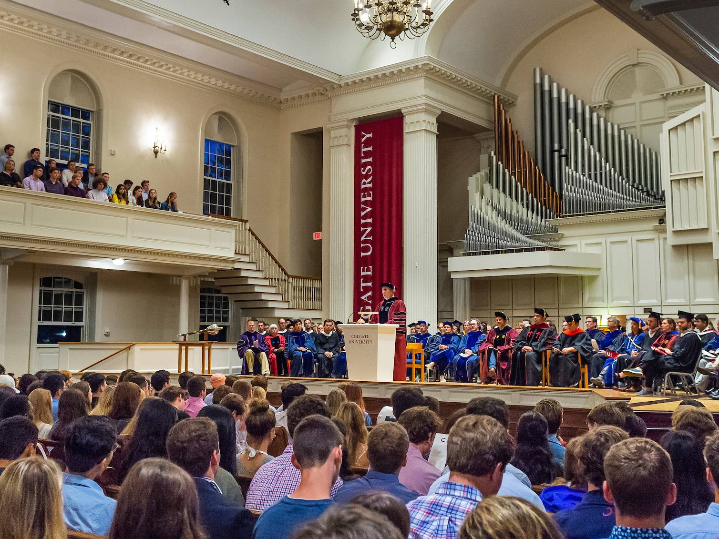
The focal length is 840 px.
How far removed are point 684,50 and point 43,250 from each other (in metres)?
10.3

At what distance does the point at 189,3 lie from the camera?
14.9 metres

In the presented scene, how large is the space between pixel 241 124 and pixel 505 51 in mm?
5849

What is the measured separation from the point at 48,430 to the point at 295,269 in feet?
44.2

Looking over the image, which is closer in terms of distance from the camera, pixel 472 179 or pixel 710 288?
pixel 710 288

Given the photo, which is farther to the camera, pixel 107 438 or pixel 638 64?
pixel 638 64

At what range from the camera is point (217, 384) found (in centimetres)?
853

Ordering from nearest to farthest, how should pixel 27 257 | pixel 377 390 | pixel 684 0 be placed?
pixel 684 0 < pixel 377 390 < pixel 27 257

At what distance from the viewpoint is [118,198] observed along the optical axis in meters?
14.6

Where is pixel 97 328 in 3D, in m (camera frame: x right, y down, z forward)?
(-4.82, 1.07, 15.37)

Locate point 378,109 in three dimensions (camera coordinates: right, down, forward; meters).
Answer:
(0.38, -3.21, 16.82)

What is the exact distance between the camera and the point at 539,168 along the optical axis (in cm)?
1674

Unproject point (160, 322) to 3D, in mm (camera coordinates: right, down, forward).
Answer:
(-3899, 1045, 16463)

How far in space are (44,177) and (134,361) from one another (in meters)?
3.36

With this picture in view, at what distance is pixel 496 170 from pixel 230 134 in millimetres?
5759

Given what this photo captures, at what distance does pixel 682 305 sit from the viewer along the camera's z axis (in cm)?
1406

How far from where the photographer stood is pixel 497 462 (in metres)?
2.67

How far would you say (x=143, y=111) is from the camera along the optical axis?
1615cm

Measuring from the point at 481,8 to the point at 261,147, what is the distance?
554 centimetres

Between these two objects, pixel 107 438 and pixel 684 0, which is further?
pixel 684 0

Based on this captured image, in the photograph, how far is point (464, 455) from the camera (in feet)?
8.70

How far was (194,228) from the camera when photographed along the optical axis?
15.1 metres

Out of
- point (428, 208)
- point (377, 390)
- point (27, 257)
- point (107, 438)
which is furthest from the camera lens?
point (428, 208)
